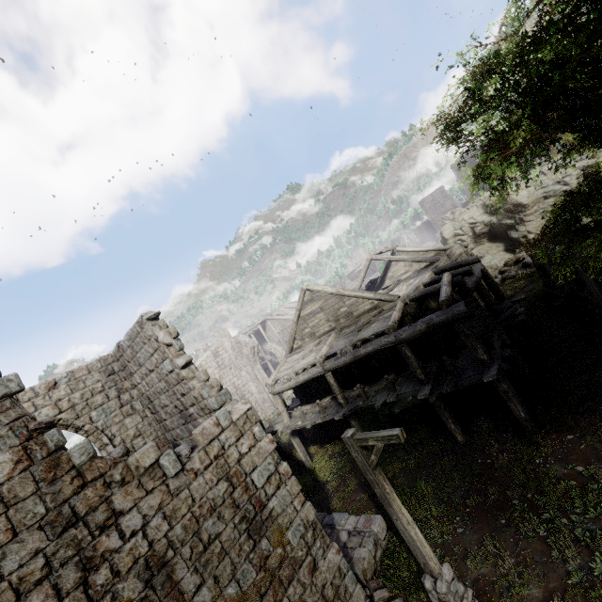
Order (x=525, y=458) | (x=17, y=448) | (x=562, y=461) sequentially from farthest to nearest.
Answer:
1. (x=525, y=458)
2. (x=562, y=461)
3. (x=17, y=448)

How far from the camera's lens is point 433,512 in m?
9.63

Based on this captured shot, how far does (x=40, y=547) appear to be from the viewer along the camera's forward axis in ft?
15.8

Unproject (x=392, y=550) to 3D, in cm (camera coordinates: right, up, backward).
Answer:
(287, -780, -941)

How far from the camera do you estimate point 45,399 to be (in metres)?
9.87

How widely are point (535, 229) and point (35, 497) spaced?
109ft

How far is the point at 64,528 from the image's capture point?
508 cm

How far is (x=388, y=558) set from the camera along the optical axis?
28.6 ft

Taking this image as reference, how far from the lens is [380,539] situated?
966 cm

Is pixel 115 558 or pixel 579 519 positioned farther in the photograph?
pixel 579 519

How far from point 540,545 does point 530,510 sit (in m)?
0.96

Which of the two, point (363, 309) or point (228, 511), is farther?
point (363, 309)

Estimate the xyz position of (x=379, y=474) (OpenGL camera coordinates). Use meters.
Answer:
(1.76, -3.89, -6.74)

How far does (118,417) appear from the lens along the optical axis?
10914 millimetres

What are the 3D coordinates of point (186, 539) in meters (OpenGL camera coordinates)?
(-2.31, -4.81, -6.07)

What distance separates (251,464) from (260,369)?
27.0 metres

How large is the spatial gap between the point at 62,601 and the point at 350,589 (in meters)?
6.51

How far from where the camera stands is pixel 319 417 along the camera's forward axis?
15.5 metres

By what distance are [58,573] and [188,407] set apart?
481cm

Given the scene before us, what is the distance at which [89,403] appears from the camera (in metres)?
10.6

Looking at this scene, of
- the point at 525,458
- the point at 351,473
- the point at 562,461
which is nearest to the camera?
the point at 562,461

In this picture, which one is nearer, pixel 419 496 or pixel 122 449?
pixel 122 449

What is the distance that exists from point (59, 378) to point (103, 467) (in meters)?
6.45
